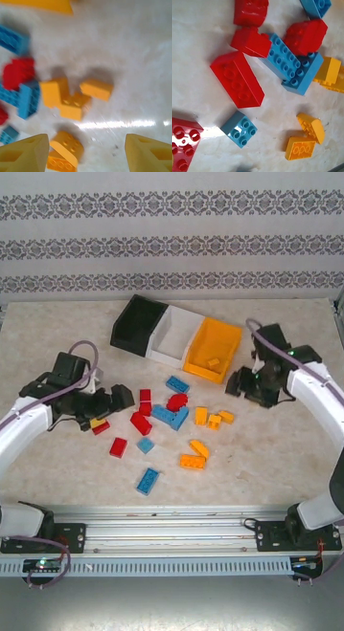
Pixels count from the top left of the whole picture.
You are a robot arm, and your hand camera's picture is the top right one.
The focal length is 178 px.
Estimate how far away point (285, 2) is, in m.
0.234
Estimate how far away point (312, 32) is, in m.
0.232
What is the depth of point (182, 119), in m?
0.186
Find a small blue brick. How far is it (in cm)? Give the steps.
Pixel: (239, 128)
Edge pixels: (229, 118), (249, 138)
Size in the image = sqrt((249 - 229)**2 + (138 - 118)**2) = 28 px
Physical size ~ 3.6 cm
Distance = focal length * physical size / size in the image = 178 * 3.6 / 28 = 22.9 cm
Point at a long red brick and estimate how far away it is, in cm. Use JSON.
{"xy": [237, 79], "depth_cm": 18.6}
